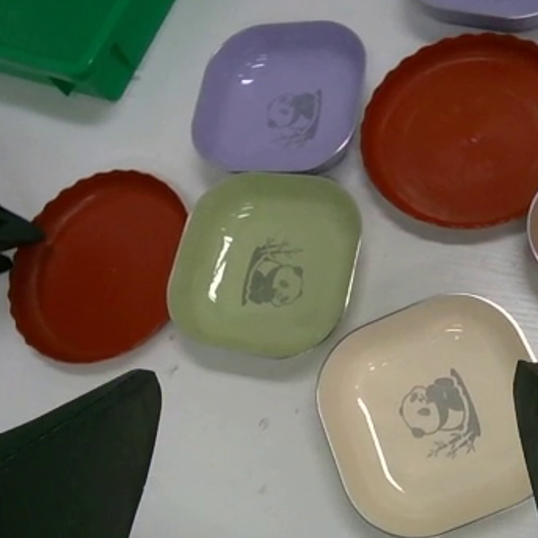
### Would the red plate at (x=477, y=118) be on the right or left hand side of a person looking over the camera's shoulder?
right

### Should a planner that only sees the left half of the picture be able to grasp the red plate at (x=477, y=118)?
no

